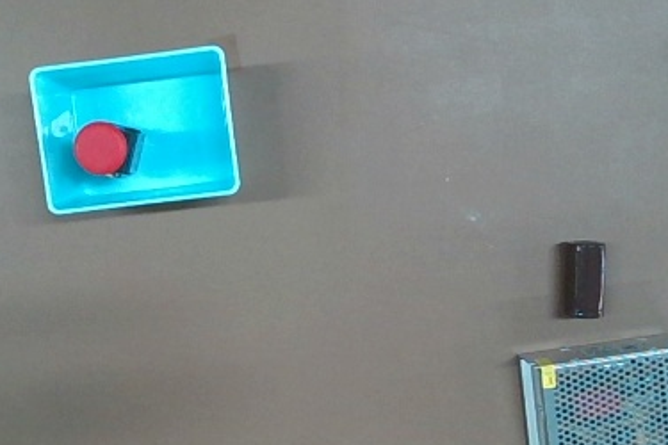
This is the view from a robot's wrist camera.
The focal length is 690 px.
Is the red button narrow enough to fit between fingers that open to 2 cm? (Y/N)
N
the move from the red button seen at (102, 143) to the cyan plastic bin seen at (161, 95) in camera left/right, up/down, forward/back?
3.1 cm right, then 4.9 cm up, then 7.7 cm forward
